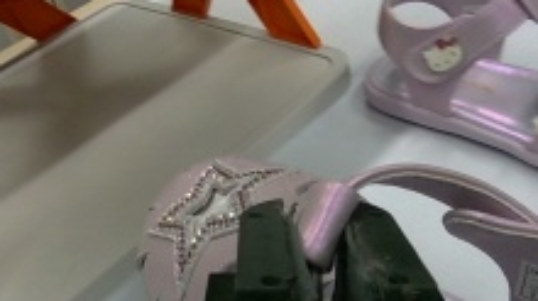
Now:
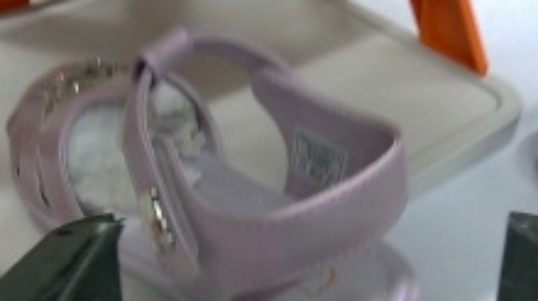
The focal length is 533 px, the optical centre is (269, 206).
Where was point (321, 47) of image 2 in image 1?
[196, 59]
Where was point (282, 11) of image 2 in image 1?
[164, 39]
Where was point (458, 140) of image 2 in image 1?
[302, 100]
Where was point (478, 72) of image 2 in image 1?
[313, 46]
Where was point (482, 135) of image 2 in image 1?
[319, 92]
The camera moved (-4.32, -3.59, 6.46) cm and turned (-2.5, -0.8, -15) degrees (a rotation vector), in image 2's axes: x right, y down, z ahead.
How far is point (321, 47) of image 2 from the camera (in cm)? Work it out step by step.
In image 1: (196, 59)
Lens distortion: small
Corrected for the turn = (196, 59) rotated by (2.5, 0.8, 15) degrees = (247, 21)
Disparity in x = 247 - 321 = -74 px
Pixels from centre = 247 - 269 = -22 px
Depth = (focal length * move right - pixels from centre * move ahead) / disparity = (533 * (-4.32) - (-22) * 6.46) / (-74) = (-2302.56 - (-142.12)) / (-74) = -2160.44 / (-74) = 29.2 cm
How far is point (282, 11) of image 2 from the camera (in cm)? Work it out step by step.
In image 1: (164, 39)
Lens distortion: small
Corrected for the turn = (164, 39) rotated by (2.5, 0.8, 15) degrees = (220, -7)
Disparity in x = 220 - 282 = -62 px
Pixels from centre = 220 - 269 = -49 px
Depth = (focal length * move right - pixels from centre * move ahead) / disparity = (533 * (-4.32) - (-49) * 6.46) / (-62) = (-2302.56 - (-316.54)) / (-62) = -1986.02 / (-62) = 32.0 cm
